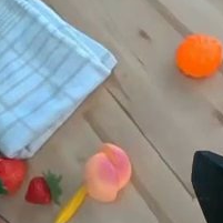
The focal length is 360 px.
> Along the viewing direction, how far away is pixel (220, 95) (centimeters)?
The depth of pixel (220, 95) is 45.1 cm.
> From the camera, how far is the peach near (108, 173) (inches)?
The peach near (108, 173) lies at roughly 15.3 in from the camera.
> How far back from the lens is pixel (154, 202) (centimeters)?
From where the picture was taken, pixel (154, 202) is about 41.3 cm away.
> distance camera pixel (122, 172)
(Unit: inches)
Relative to the camera, pixel (122, 172) sits at a depth of 15.4 in.
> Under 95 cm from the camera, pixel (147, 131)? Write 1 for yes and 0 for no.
1
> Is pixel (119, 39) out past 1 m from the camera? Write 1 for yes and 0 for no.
0
